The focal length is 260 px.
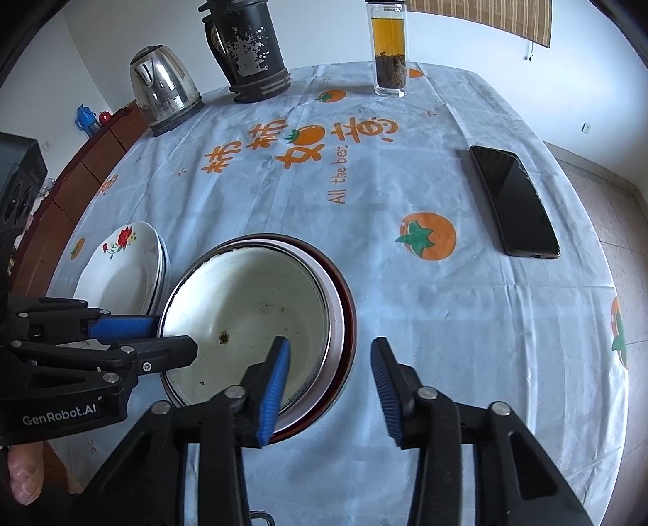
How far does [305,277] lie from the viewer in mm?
134

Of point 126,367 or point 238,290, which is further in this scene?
point 238,290

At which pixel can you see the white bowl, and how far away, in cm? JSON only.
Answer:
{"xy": [243, 308], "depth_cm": 15.9}

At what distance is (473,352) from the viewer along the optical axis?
6.11 inches

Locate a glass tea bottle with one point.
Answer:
[390,51]

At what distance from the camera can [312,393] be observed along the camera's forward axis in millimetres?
99

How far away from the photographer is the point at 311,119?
1.154 ft

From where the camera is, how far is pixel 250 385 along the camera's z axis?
0.251ft

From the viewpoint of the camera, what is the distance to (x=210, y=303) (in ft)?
0.500

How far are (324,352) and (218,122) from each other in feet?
1.624

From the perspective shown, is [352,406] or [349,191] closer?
[352,406]

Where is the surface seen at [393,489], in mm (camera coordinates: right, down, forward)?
(46, 152, 116)

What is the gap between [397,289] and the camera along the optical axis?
191 mm

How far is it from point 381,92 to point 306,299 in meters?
0.421

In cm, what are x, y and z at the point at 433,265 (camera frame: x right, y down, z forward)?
(9.0, 0.2, 19.6)

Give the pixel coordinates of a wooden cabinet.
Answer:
(77, 179)

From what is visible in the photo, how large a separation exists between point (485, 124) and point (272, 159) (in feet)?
1.079

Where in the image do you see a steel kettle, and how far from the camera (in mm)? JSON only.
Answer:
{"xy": [164, 92], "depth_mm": 421}

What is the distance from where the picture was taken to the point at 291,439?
146 mm

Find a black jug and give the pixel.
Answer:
(247, 47)

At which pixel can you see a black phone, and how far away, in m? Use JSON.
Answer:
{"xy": [515, 200], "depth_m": 0.210}

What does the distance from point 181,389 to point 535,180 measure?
41.2 centimetres

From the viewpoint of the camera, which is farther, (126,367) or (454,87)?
(454,87)
